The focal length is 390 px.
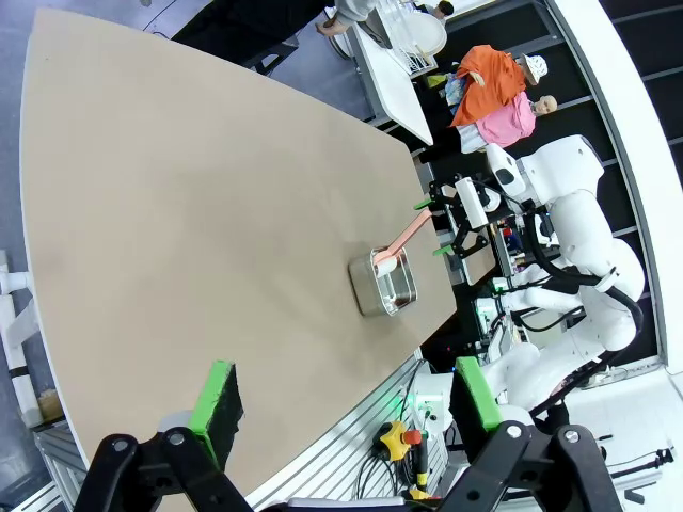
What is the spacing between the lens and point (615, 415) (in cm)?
316.3

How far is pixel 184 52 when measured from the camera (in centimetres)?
47.5

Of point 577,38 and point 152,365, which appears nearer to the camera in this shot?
point 152,365

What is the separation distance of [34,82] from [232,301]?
340 millimetres

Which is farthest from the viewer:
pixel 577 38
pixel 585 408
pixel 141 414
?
pixel 585 408

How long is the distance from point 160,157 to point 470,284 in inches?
75.32

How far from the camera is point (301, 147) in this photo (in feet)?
2.250

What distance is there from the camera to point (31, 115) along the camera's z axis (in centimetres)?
27.0

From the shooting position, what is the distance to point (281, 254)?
0.555 meters

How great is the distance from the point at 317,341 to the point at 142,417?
0.303 m

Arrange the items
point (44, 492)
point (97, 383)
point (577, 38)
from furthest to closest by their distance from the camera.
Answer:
1. point (577, 38)
2. point (44, 492)
3. point (97, 383)

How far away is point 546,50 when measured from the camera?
347.4 centimetres

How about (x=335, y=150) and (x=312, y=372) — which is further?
(x=335, y=150)

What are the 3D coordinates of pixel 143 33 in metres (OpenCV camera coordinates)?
(-0.265, -0.309, 0.414)

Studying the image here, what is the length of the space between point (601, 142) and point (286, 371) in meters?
4.433

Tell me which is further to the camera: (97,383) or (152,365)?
(152,365)

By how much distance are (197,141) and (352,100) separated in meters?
2.969

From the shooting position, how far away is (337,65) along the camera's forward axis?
10.175ft

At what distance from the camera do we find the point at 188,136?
452 mm

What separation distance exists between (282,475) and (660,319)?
4655 mm

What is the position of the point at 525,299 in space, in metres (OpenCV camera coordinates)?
(1.028, 0.205, 1.969)

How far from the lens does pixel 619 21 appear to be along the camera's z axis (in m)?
2.841

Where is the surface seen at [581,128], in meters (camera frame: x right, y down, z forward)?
(2.672, -1.477, 3.533)
